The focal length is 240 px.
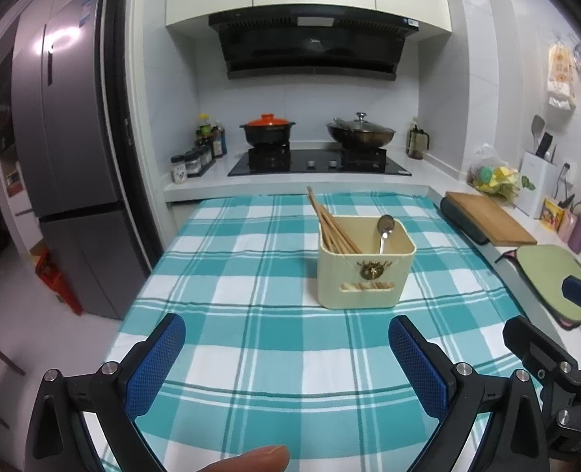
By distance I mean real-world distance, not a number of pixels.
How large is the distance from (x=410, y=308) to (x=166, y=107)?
3.506ft

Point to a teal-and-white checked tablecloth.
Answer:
[248,364]

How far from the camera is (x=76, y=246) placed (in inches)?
36.24

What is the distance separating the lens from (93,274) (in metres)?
1.013

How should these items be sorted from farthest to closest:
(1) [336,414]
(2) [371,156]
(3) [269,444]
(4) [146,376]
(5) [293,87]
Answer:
(5) [293,87] → (2) [371,156] → (1) [336,414] → (3) [269,444] → (4) [146,376]

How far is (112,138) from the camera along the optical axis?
64.1 cm

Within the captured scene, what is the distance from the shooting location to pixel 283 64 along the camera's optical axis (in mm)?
995

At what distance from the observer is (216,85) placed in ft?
3.674

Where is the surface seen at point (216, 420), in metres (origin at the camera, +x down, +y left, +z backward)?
(0.246, 0.099, -0.246)

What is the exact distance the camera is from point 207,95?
1.145m

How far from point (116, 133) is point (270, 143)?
0.639 m

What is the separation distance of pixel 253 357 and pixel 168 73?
42.54 inches

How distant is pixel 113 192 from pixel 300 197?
743mm

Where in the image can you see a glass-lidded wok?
(360, 134)

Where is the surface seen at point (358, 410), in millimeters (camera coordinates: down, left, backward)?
(232, -94, -256)

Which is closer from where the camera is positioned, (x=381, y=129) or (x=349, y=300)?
(x=349, y=300)

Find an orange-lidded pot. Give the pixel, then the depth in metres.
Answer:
[268,129], 0.951 metres

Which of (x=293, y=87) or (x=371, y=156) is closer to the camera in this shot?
(x=371, y=156)

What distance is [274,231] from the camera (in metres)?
0.657

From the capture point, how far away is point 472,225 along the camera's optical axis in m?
0.556

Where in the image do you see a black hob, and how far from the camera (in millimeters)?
(318, 164), 1006 millimeters
